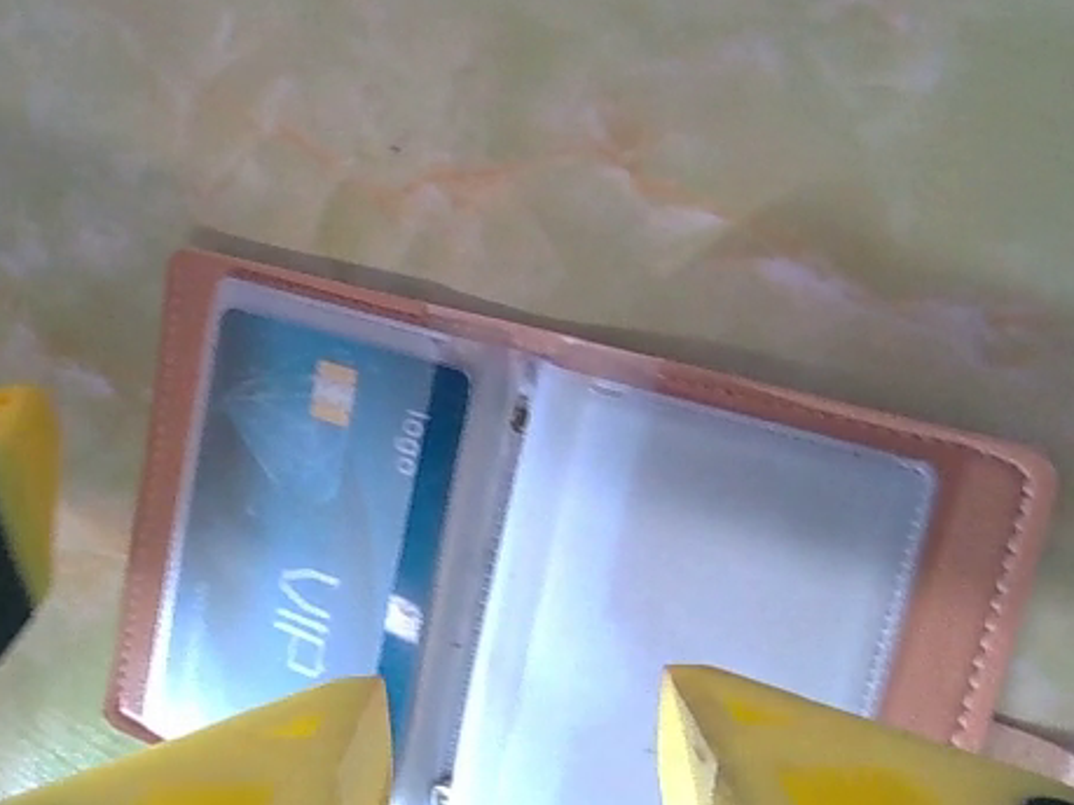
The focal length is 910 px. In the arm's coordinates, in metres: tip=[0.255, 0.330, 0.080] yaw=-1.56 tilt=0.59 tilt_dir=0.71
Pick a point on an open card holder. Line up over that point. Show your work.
Open card holder: pixel (710, 567)
Spot straight below the gripper: (672, 577)
Gap right in the picture ≈ 0.006 m
Gap up in the picture ≈ 0.002 m
Picture right, in the arm's axes = (cos(yaw), sin(yaw)) = (cos(-1.56), sin(-1.56)) = (0.011, -1.000)
Picture up, in the arm's axes = (-sin(yaw), cos(yaw)) = (1.000, 0.011)
Move = gap right × picture right + gap up × picture up = 0.006 × (0.011, -1.000) + 0.002 × (1.000, 0.011) = (0.002, -0.006) m
Target = tip + move = (0.255, 0.330) + (0.002, -0.006) = (0.257, 0.324) m
Length of the move = √(0.002² + (-0.006)²) = 0.006 m
Already lined up (within 0.02 m)? 0.006 < 0.02, so yes
